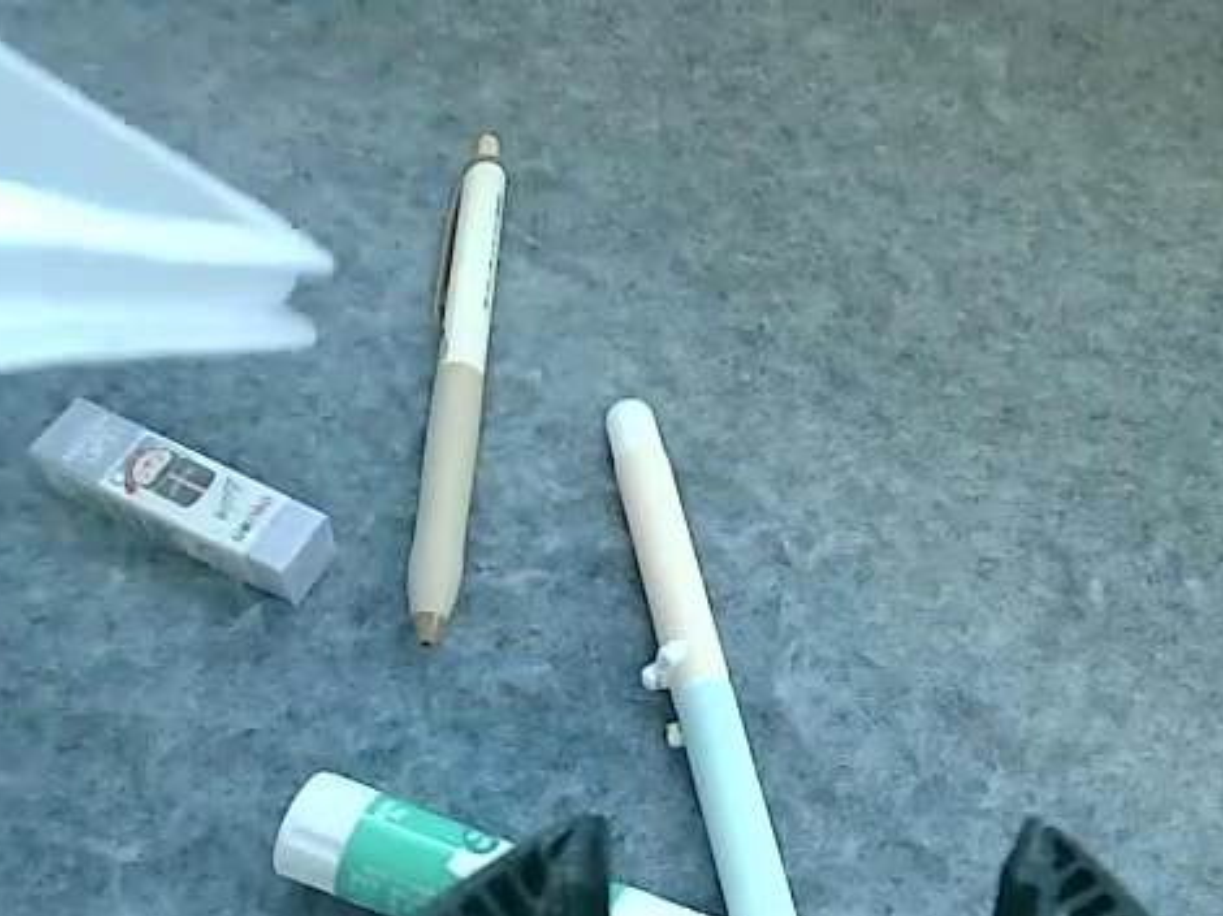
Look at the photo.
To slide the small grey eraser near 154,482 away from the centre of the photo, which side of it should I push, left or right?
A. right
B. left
A
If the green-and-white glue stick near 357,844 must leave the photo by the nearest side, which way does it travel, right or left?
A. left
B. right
A
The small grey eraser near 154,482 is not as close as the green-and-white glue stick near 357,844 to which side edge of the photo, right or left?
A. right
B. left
A
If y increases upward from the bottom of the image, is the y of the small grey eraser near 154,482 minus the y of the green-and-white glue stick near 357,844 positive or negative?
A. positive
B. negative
A
